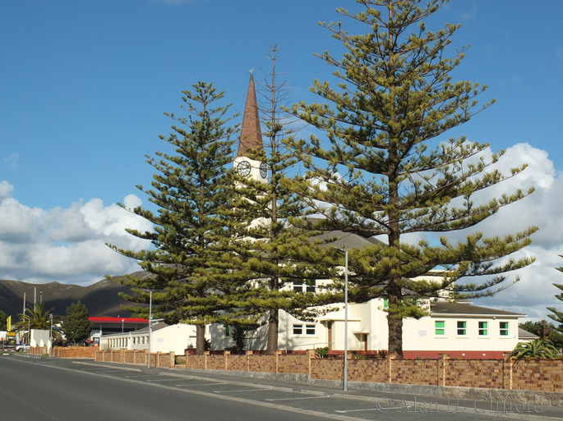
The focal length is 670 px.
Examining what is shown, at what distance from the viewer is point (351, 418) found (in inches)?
572

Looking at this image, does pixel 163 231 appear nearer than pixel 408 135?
No

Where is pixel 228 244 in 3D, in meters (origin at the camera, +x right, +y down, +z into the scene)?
(-2.86, 1.88, 36.53)

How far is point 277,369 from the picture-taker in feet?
95.4

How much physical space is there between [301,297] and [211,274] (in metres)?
10.5

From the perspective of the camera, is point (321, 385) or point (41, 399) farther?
point (321, 385)

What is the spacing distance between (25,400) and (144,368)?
24096 mm

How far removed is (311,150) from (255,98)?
103 feet

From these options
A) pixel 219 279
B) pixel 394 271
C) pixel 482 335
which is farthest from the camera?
pixel 482 335

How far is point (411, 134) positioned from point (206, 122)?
69.1 ft

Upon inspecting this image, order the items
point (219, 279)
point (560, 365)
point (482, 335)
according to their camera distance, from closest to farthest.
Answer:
1. point (560, 365)
2. point (219, 279)
3. point (482, 335)

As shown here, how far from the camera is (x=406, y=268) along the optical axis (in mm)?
24983

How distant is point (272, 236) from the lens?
120 ft

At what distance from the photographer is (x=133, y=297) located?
4531 cm

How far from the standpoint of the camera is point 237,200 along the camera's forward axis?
36.3 m

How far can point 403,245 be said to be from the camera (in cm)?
2495

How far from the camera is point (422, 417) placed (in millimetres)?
14743

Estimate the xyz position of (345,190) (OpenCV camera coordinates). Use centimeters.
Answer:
(261, -80, 2741)

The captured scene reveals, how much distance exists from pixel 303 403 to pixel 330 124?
12.9 meters

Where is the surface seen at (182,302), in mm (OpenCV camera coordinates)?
(-6382, 5907, 43128)

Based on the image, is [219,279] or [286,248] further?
[219,279]

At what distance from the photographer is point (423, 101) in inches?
1042

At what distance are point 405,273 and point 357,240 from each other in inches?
955
